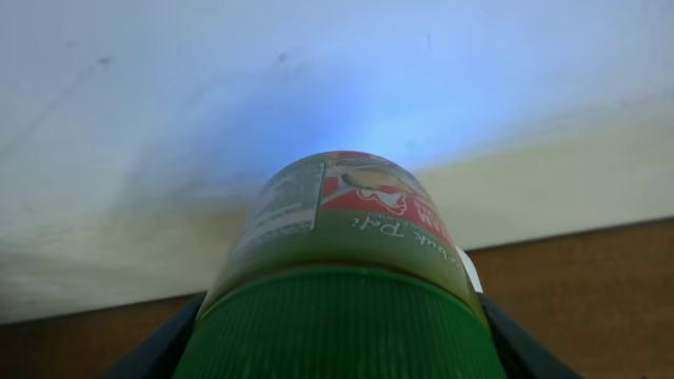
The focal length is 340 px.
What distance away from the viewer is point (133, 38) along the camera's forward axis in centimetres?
13.7

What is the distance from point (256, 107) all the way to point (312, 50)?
0.041m

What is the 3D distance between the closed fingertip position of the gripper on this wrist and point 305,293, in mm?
40

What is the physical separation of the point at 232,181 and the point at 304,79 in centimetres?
8.8

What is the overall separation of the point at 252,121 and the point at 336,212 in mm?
110

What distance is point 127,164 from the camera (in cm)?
19.7

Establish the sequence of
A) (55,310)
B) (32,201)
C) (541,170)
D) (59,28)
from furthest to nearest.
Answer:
(55,310) > (32,201) > (541,170) > (59,28)

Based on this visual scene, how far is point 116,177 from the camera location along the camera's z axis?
20.7 centimetres

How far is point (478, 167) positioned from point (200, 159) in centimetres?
16.0

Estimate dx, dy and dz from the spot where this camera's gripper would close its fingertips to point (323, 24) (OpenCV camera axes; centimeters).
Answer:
(-0.4, -9.8, 3.7)

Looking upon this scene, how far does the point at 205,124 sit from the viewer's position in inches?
6.79

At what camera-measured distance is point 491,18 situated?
13.0 cm

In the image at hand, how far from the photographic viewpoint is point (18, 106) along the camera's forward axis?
6.45 inches

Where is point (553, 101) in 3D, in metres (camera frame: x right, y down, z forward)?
(0.105, -0.041, 0.161)

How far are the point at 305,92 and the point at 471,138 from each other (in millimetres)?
91

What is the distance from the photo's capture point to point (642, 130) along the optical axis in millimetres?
175

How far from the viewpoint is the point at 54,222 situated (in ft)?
0.813

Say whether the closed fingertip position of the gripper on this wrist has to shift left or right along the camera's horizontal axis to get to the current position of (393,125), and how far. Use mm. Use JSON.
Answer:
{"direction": "right", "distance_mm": 30}

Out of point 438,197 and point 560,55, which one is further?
point 438,197

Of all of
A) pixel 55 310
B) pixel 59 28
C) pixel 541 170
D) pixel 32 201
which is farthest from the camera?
pixel 55 310

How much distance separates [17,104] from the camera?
0.535ft

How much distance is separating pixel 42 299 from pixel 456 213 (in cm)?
44.4

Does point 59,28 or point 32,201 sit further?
point 32,201

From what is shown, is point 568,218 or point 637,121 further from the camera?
point 568,218

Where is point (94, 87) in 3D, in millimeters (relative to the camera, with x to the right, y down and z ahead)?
(-110, -46, 155)

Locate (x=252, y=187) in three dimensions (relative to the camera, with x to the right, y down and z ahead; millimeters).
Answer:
(-51, 0, 214)

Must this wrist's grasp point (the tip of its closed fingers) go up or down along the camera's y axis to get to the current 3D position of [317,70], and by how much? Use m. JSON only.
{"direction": "up", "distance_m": 0.086}
